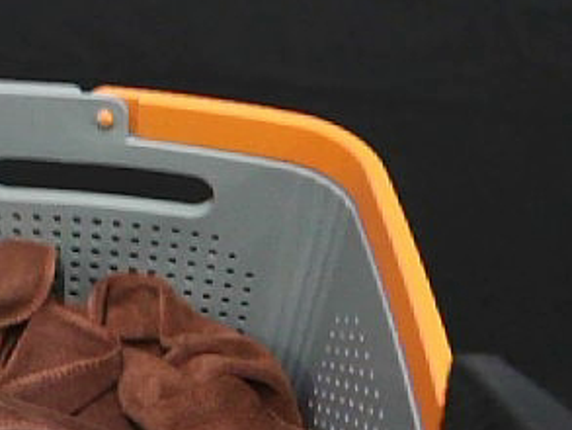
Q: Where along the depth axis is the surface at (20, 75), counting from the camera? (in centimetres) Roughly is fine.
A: Approx. 80 centimetres
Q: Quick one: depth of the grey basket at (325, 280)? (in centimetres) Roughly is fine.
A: Approx. 48 centimetres
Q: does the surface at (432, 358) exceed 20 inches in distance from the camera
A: No
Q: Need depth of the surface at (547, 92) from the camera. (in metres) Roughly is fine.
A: Approx. 0.90 metres
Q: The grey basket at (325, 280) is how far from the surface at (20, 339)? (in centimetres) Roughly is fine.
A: Approx. 15 centimetres
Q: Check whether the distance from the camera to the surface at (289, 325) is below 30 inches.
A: Yes
